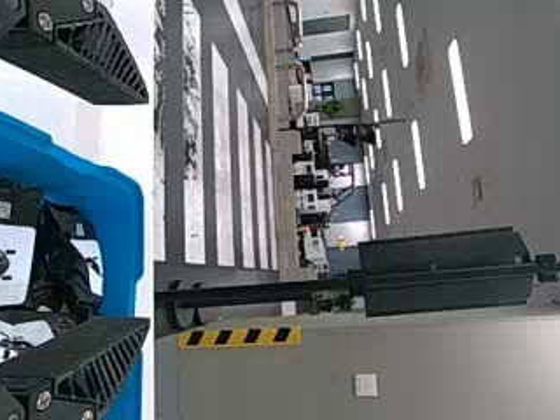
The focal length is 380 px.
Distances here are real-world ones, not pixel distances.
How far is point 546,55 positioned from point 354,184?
517.7cm

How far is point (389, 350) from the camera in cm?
224.5

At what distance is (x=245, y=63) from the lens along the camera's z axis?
5.332 metres

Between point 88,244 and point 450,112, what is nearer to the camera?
point 88,244

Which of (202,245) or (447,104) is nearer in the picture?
(202,245)

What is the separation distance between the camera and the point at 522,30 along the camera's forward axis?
10.078 feet

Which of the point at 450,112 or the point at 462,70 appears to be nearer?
the point at 462,70

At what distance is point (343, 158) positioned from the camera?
764.6 centimetres

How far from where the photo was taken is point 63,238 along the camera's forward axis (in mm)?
401

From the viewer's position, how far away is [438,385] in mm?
2169

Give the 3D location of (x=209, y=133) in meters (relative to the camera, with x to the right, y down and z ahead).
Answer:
(-0.641, -0.694, 3.467)

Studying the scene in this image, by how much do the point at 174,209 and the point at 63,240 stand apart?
2.249 meters

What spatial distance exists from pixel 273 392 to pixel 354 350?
55.5 centimetres

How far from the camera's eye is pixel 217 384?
2383mm

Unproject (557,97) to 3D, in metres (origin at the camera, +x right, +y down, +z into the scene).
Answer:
(2.011, -0.820, 2.684)

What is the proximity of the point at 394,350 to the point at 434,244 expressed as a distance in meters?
0.874

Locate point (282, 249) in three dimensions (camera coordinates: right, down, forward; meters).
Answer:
(0.057, 0.750, 7.270)

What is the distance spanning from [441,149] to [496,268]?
4.306 m

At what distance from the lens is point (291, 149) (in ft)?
24.017

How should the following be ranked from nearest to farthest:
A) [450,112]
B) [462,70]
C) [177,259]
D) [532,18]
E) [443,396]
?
[443,396], [177,259], [532,18], [462,70], [450,112]

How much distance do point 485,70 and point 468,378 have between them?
3.096 metres

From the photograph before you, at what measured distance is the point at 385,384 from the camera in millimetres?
2217

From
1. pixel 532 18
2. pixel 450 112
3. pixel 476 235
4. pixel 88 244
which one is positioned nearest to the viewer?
pixel 88 244
